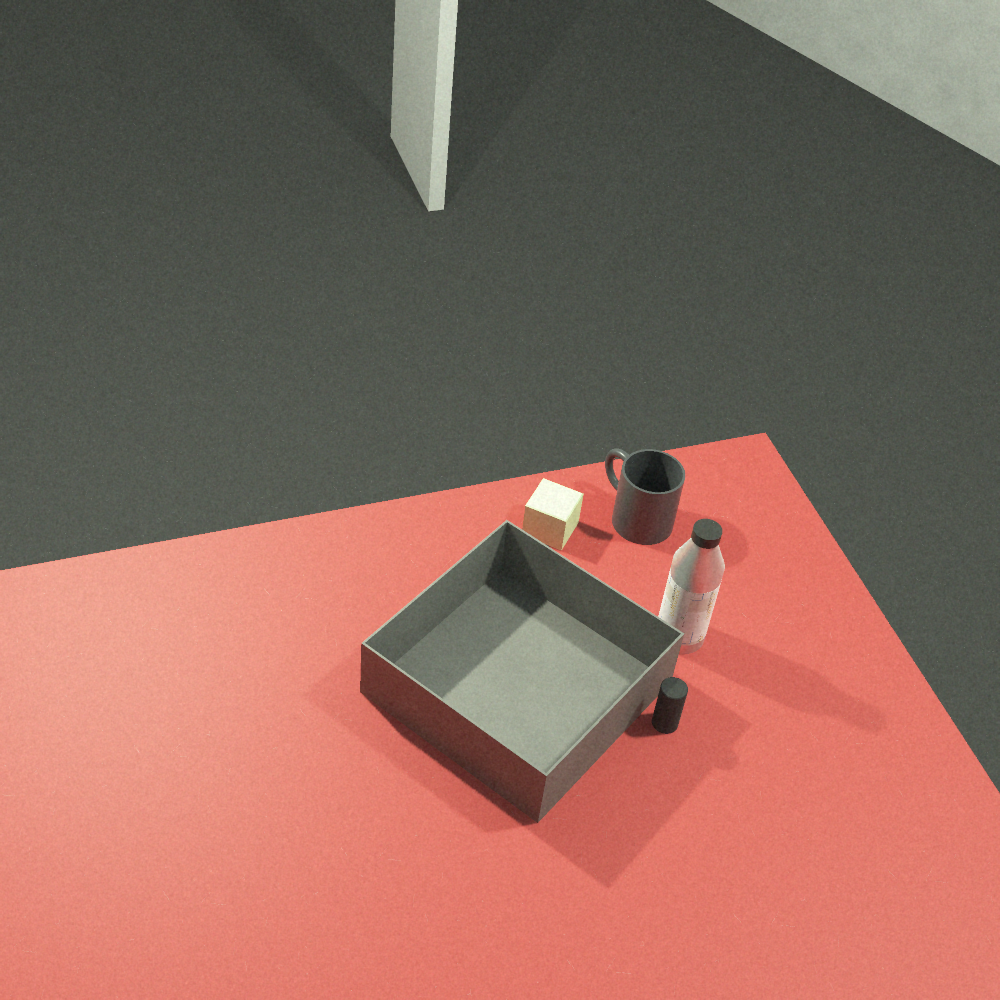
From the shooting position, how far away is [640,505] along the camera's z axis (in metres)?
1.678

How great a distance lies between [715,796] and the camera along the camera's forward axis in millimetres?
1489

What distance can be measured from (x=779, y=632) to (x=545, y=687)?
278 millimetres

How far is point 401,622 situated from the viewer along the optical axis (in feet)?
5.019

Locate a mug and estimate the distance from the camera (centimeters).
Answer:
(640,506), 167.9 centimeters

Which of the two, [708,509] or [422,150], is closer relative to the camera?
[708,509]

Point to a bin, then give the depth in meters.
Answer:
(519,667), 1.578 meters

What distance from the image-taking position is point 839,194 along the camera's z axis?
3609 millimetres

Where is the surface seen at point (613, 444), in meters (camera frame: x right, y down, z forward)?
(0.222, -0.109, 2.924)

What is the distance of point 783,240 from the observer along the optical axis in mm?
3455

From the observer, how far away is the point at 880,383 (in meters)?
3.123

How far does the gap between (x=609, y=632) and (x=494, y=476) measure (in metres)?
1.250

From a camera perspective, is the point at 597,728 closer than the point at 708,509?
Yes

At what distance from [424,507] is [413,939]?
1.785 ft

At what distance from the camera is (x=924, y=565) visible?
2.765m

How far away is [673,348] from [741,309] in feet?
0.720

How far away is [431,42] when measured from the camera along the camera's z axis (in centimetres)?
315.7

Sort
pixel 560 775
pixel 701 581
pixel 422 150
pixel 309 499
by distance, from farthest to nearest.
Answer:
1. pixel 422 150
2. pixel 309 499
3. pixel 701 581
4. pixel 560 775

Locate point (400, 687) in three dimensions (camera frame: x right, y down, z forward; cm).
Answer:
(-9.9, 18.6, 148.1)
